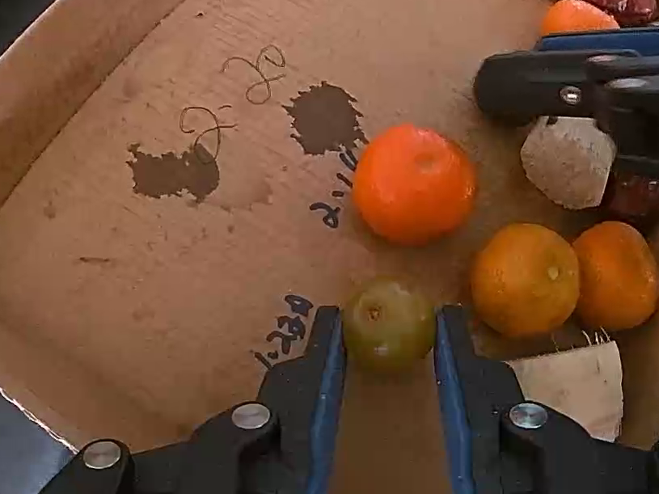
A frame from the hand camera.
Q: How wide is the small green fruit at (387,323), for grasping purposes (centimetres)? No need to be exact.
A: 2
Q: Which is the more faraway one, the small green fruit at (387,323) or the cardboard box at (155,2)?
A: cardboard box
